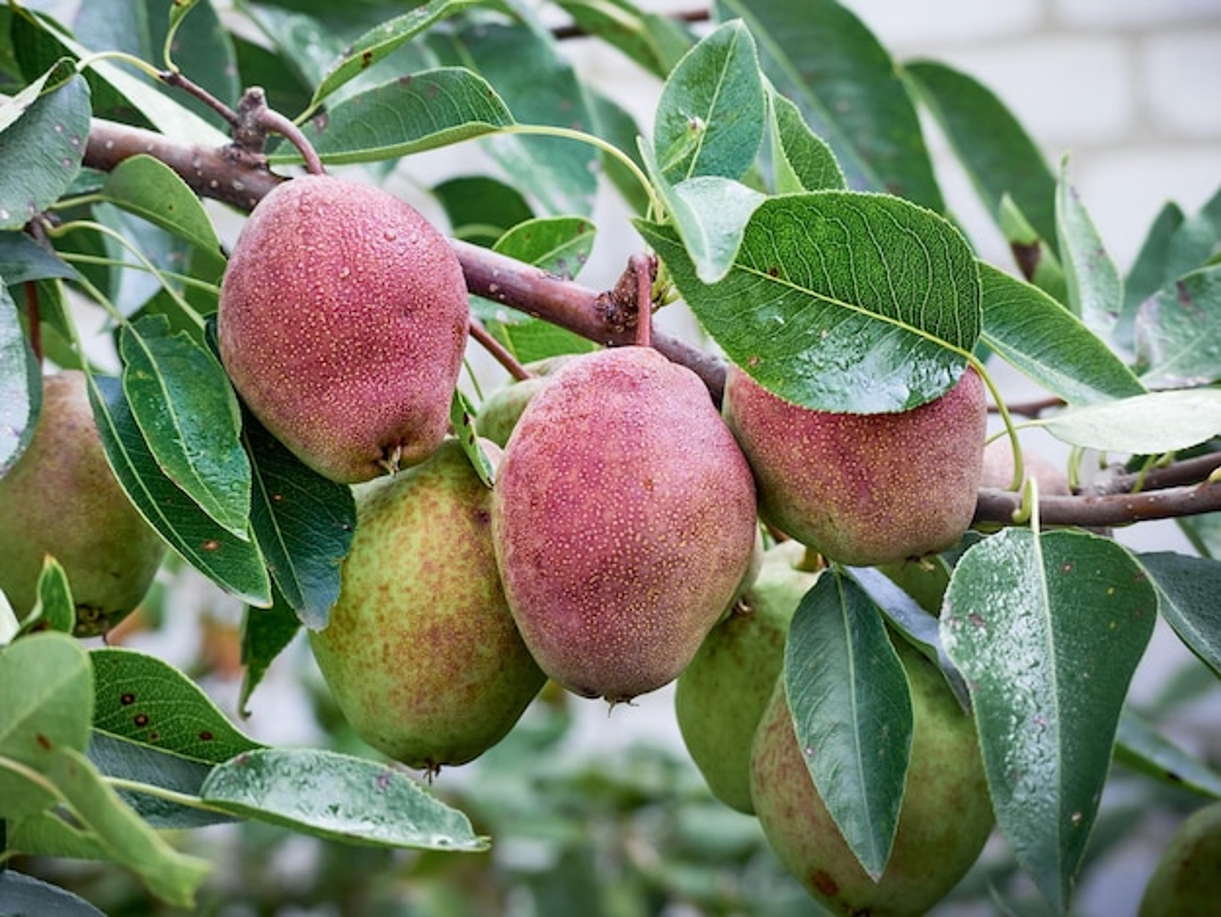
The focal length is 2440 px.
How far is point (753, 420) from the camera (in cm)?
57.8
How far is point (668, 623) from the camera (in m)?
0.555
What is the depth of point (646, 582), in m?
0.548
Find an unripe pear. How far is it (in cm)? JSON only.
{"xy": [621, 523], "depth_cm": 54.5}
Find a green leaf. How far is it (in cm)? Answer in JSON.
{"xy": [839, 301], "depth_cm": 57.1}
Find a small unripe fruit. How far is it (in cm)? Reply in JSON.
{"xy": [346, 324], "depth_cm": 55.5}
